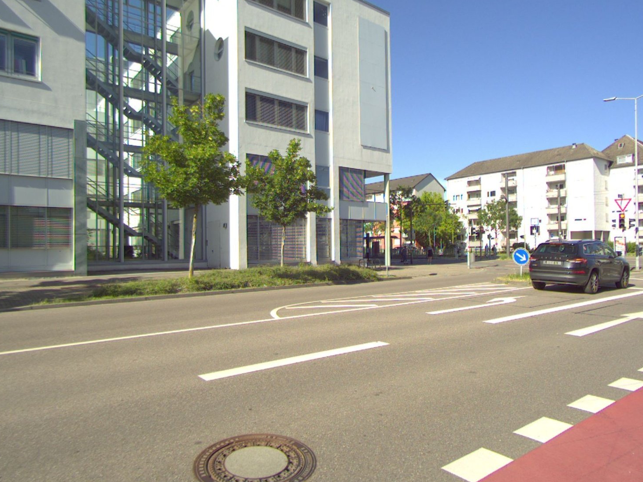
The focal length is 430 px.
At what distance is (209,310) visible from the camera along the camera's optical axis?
31.8ft

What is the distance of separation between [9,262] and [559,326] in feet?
67.4

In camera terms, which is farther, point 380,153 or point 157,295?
point 380,153

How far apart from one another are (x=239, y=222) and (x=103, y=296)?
42.6 feet

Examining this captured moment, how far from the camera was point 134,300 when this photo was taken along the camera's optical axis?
12.0 m

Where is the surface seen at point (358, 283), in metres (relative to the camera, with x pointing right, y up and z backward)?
(1.48, -1.61, -17.39)

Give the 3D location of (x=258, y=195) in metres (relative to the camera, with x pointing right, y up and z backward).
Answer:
(-3.32, 2.30, -22.84)

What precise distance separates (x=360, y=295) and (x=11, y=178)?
632 inches

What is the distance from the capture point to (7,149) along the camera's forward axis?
18067 mm

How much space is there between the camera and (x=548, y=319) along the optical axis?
8.52m

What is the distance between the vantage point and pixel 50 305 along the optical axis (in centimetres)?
1118

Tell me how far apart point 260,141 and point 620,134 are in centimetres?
7722

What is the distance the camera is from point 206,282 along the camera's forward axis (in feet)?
49.8

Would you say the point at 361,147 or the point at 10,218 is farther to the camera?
the point at 361,147

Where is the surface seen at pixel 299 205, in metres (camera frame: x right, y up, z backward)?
(-1.16, 1.76, -22.21)

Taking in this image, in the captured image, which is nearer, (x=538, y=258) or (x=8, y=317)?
(x=8, y=317)

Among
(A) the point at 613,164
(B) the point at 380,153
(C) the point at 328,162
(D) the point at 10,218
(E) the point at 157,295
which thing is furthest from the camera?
(A) the point at 613,164

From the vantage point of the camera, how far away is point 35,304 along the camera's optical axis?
11.2m

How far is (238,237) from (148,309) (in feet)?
49.4

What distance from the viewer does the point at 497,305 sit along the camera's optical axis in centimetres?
1037

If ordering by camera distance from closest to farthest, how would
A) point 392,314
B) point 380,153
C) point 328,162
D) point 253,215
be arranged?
point 392,314 → point 253,215 → point 328,162 → point 380,153

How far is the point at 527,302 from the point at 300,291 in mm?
6676

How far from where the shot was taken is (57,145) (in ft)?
63.1
